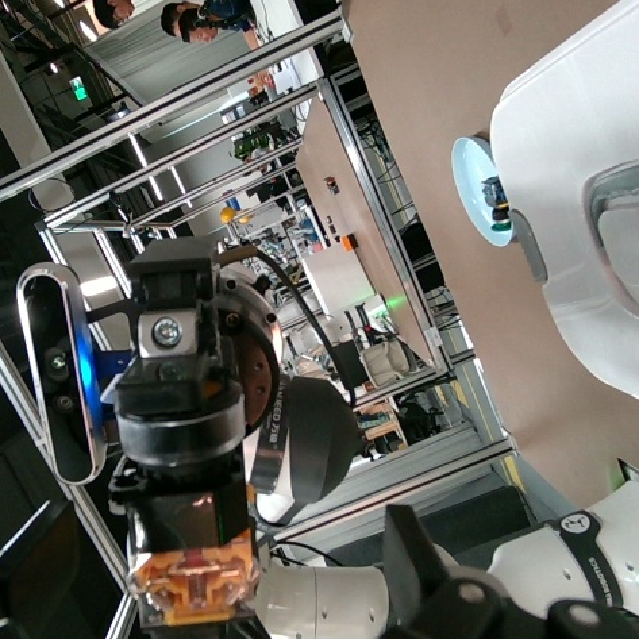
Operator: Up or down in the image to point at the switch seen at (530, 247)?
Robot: up
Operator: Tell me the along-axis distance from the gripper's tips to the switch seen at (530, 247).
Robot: roughly 25.7 cm
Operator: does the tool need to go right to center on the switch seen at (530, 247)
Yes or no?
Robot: yes
